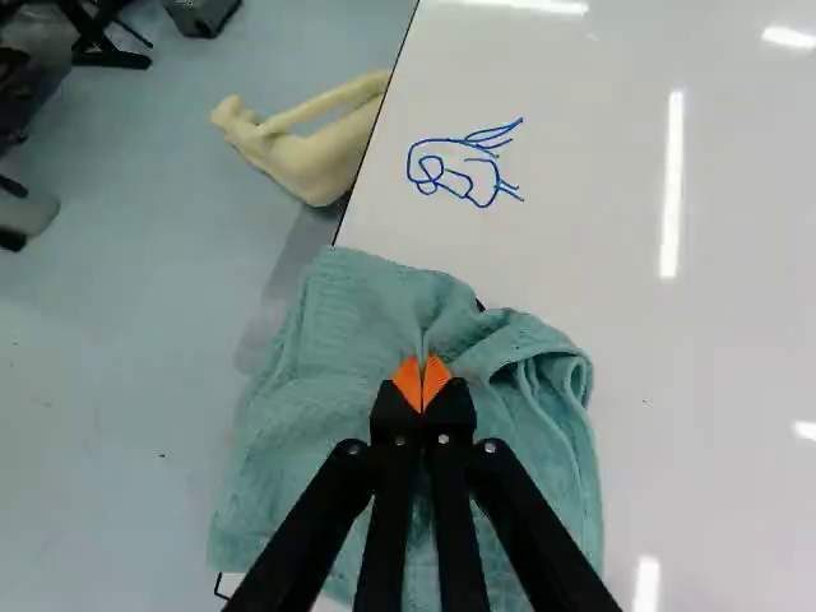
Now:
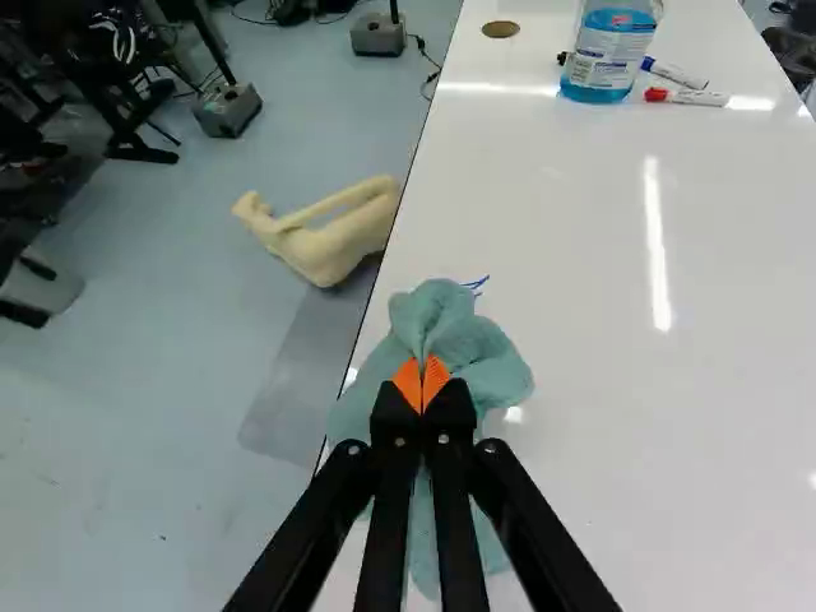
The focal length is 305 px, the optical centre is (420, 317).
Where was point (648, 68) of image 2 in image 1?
out of view
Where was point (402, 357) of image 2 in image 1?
moved
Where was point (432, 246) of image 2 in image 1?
[452, 76]
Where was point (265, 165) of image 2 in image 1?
[249, 67]
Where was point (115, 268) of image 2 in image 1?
[90, 185]
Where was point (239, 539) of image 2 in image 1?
[238, 457]
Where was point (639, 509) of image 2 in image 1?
[714, 383]
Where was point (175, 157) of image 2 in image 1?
[147, 60]
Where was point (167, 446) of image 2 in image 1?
[160, 369]
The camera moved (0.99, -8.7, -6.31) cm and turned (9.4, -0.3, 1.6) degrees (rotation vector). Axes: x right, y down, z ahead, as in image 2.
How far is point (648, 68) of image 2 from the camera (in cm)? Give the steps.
Same point in image 1: out of view, so can't triangulate
Depth by eye: about 50.5 cm
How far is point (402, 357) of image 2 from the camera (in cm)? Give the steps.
Same point in image 1: it moved, so can't triangulate
Depth by eye: about 20.3 cm
